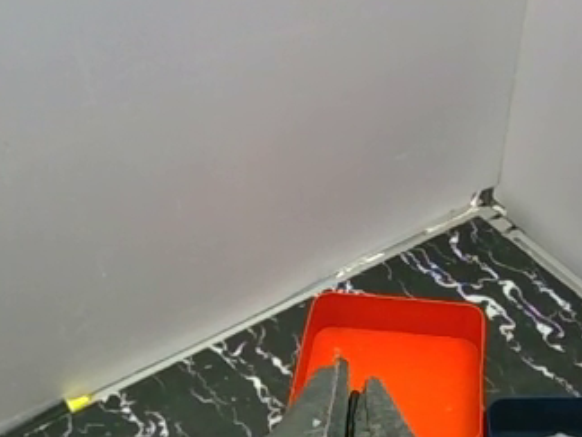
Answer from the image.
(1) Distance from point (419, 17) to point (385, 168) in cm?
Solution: It comes to 17.8 cm.
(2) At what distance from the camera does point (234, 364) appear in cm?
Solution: About 84.3 cm from the camera.
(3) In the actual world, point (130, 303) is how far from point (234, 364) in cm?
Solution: Around 12.9 cm.
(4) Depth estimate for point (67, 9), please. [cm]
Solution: 63.3 cm.
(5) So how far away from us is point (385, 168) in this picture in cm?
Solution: Roughly 91.0 cm from the viewpoint.
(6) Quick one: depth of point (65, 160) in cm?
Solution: Point (65, 160) sits about 69.8 cm away.
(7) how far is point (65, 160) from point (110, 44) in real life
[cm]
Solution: Straight line: 10.9 cm.
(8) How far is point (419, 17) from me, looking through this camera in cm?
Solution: I'd estimate 81.6 cm.
